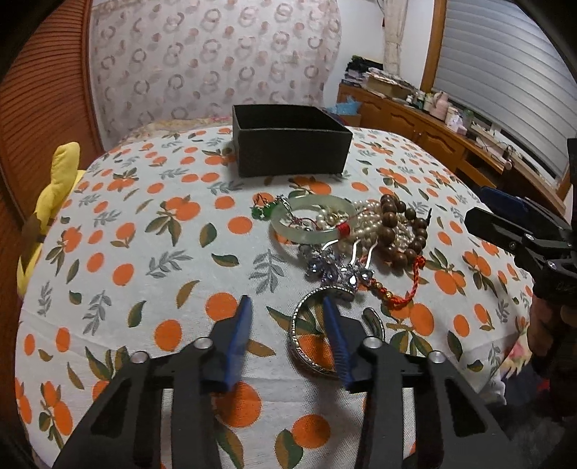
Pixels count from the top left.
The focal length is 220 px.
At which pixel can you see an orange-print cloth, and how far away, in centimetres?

(144, 253), 15.5 cm

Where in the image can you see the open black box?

(289, 144)

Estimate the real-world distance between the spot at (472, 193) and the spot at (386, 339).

It comes to 39.2 cm.

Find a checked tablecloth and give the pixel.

I can't find the checked tablecloth in this picture.

